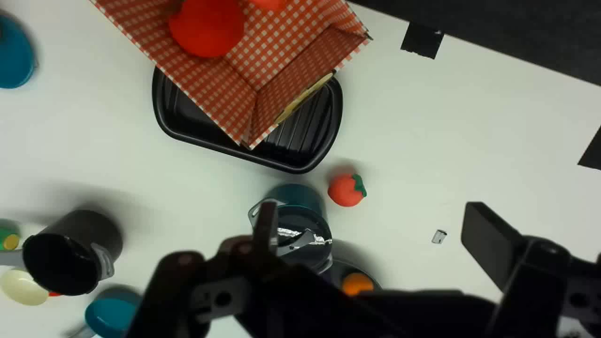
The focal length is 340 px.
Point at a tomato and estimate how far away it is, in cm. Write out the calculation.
Pixel: (347, 190)
Edge pixels: (329, 196), (363, 184)
Span in the image = √((363 - 329)² + (196 - 184)²) = 36 px
Actual span ≈ 5.4 cm
Depth = focal length × actual span / span in the image = 340 × 5.4 / 36 = 51.0 cm
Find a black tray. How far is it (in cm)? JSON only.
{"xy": [162, 112], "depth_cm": 48.0}
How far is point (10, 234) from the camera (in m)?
0.58
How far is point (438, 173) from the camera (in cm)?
54.0
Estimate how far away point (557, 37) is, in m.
1.20
